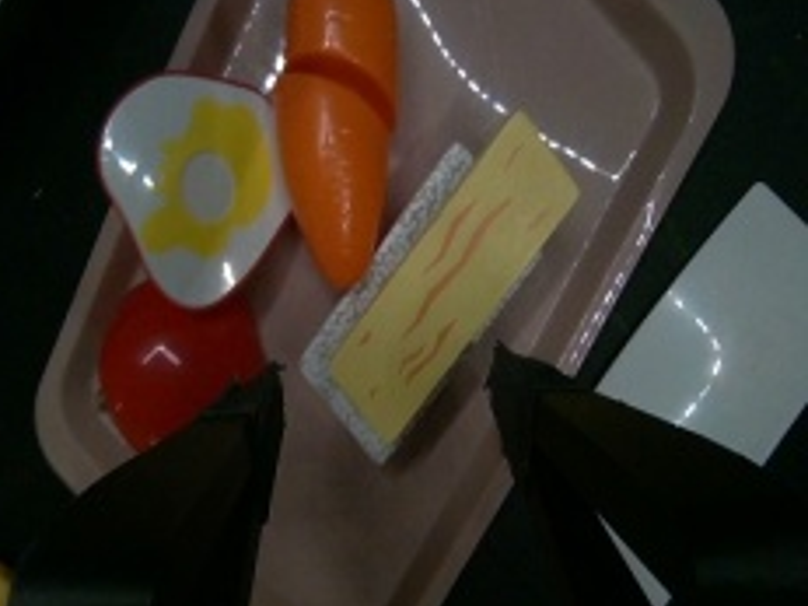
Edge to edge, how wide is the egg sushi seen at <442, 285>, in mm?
34 mm
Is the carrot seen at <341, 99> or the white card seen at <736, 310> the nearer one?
The carrot
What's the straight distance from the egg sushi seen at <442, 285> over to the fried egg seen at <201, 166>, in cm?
7.5 cm
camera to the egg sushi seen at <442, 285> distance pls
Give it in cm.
14.8 cm
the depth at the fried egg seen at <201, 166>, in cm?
16.0 cm
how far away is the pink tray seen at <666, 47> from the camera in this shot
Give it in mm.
168 mm
